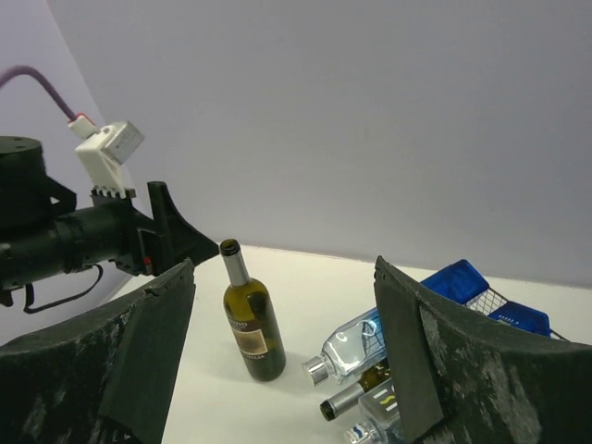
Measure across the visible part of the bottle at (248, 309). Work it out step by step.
Physical size ≈ 7.0 cm
Edges: (228, 317), (271, 302)
Apparent size = √((271 − 228)² + (317 − 302)²) = 46 px
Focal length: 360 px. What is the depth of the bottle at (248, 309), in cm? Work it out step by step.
Depth = focal length × physical size / apparent size = 360 × 7.0 / 46 = 54.8 cm
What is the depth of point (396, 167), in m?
0.72
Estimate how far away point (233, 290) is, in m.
0.55
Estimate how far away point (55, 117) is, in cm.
79.5
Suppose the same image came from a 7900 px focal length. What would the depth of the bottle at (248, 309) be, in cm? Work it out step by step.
Depth = focal length × physical size / apparent size = 7900 × 7.0 / 46 = 1202.2 cm
